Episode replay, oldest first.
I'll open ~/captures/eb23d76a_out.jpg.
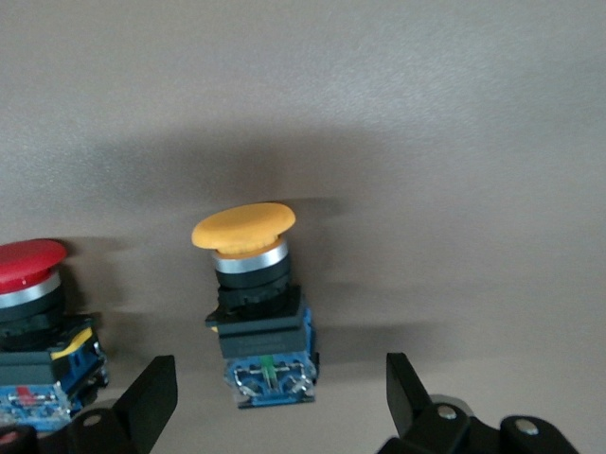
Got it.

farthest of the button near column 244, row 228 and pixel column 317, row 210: Pixel column 317, row 210
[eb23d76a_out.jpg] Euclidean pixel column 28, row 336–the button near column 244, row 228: 0.104 m
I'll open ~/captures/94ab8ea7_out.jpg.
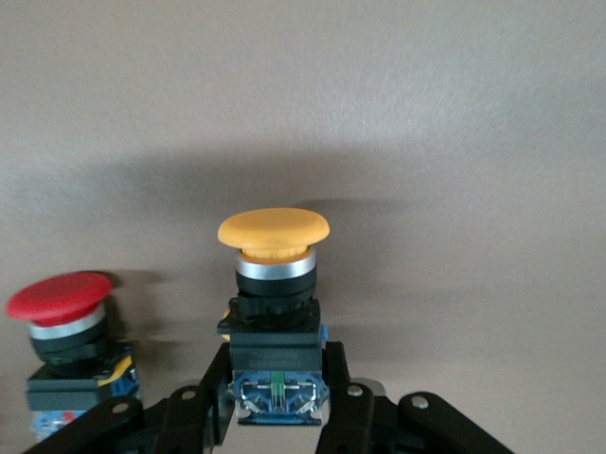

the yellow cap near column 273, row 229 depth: 0.133 m
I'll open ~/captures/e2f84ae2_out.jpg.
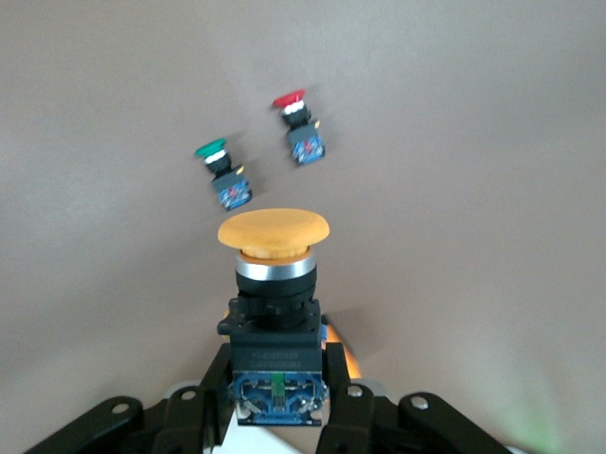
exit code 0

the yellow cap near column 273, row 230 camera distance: 0.134 m
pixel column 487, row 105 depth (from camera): 0.431 m
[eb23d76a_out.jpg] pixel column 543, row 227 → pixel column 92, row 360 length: 0.214 m
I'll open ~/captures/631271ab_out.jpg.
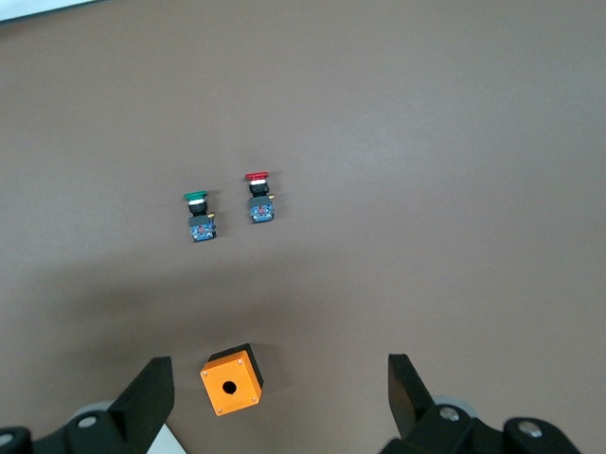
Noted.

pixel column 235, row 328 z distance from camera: 0.631 m
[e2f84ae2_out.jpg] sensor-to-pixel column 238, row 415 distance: 0.141 m
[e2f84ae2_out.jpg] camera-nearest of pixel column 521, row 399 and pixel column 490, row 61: Pixel column 490, row 61
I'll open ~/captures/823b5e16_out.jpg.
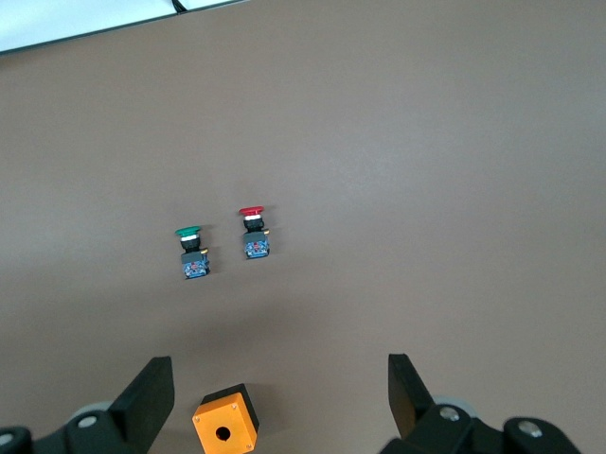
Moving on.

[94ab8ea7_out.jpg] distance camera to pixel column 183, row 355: 0.185 m
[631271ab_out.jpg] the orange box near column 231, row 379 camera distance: 0.573 m
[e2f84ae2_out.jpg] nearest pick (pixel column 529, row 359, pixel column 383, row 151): Pixel column 383, row 151
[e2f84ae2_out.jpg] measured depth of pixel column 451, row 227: 0.478 m
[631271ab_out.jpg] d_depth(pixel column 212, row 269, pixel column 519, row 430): 0.527 m
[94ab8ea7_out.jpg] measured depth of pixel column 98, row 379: 0.159 m
